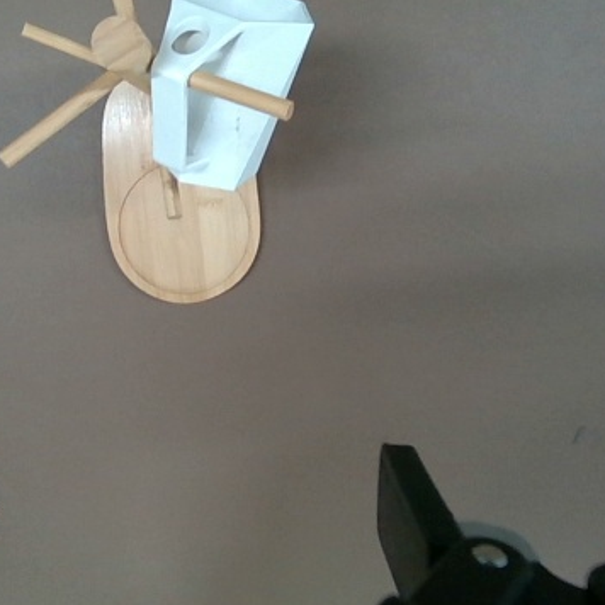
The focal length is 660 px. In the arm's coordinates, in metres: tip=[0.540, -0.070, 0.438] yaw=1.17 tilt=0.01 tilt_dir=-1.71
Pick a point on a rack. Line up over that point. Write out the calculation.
Rack: pixel (182, 248)
Where the gripper would land: (220, 260)
Error right in the image: about -0.035 m
Error up in the image: about 0.010 m
Image right, in the arm's axes = (cos(yaw), sin(yaw)) = (cos(1.17), sin(1.17)) = (0.390, 0.921)
Image up, in the arm's axes = (-sin(yaw), cos(yaw)) = (-0.921, 0.390)
Move = error right * image right + error up * image up = -0.035 * (0.390, 0.921) + 0.010 * (-0.921, 0.390) = (-0.023, -0.028) m
New position = tip + move = (0.540, -0.070) + (-0.023, -0.028) = (0.517, -0.098) m
Distance to move = sqrt((-0.023)^2 + (-0.028)^2) = 0.036 m
Lined up before moving (within 0.02 m)? 0.036 >= 0.02, so no
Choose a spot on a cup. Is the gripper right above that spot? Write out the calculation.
Cup: pixel (218, 143)
Where the gripper would land: (220, 260)
Error right in the image: about 0.005 m
Error up in the image: about 0.094 m
Image right, in the arm's axes = (cos(yaw), sin(yaw)) = (cos(1.17), sin(1.17)) = (0.390, 0.921)
Image up, in the arm's axes = (-sin(yaw), cos(yaw)) = (-0.921, 0.390)
Move = error right * image right + error up * image up = 0.005 * (0.390, 0.921) + 0.094 * (-0.921, 0.390) = (-0.085, 0.041) m
New position = tip + move = (0.540, -0.070) + (-0.085, 0.041) = (0.455, -0.029) m
Distance to move = sqrt((-0.085)^2 + 0.041^2) = 0.094 m
Lined up (within 0.02 m)? 0.094 >= 0.02, so no
